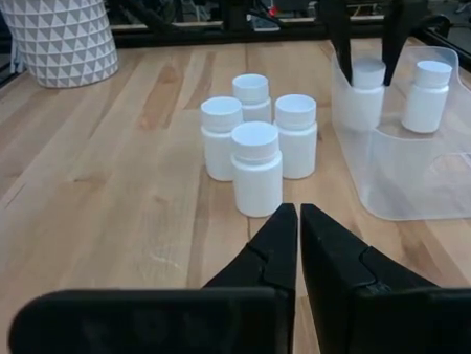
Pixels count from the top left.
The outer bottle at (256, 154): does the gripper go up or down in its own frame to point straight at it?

Down.

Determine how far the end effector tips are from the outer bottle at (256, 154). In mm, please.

144 millimetres.

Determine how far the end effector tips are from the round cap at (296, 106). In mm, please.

195 millimetres.

